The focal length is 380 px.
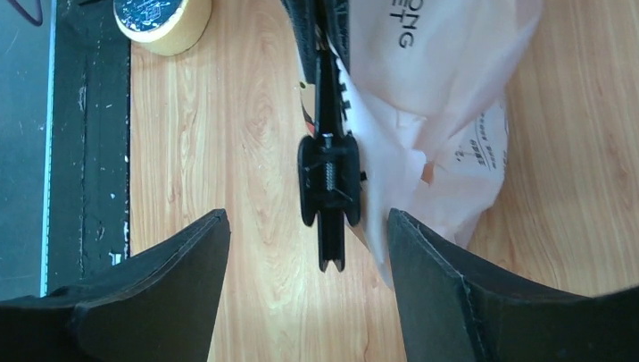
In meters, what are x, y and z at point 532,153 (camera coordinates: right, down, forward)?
(0.160, -0.021, 0.292)

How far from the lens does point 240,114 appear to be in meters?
0.380

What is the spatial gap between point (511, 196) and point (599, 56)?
119 millimetres

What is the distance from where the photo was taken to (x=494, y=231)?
0.966 feet

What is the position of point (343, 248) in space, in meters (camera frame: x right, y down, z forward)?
(0.010, 0.030, 0.171)

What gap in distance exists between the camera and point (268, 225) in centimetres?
35.6

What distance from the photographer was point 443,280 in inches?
3.44

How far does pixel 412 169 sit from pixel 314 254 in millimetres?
196

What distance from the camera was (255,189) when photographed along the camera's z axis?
0.364m

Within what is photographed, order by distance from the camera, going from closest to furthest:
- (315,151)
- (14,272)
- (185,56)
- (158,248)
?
(158,248), (315,151), (185,56), (14,272)

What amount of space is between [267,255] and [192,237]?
0.804 feet

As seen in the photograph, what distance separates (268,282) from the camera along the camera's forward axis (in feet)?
1.150

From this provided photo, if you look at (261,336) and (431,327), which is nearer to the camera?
(431,327)

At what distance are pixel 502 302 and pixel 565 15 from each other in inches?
12.48

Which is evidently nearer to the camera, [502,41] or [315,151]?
[315,151]

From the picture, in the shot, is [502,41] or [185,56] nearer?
[502,41]

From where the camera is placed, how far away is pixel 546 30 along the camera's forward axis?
0.977 feet

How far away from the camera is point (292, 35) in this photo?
1.213ft

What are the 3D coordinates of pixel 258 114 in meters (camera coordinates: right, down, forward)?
(-0.060, -0.065, 0.373)

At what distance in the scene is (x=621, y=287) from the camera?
10.46 inches

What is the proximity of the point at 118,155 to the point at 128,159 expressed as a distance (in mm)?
14

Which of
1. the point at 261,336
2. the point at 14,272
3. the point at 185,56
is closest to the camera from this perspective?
the point at 261,336

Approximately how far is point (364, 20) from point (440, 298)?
5.01 inches
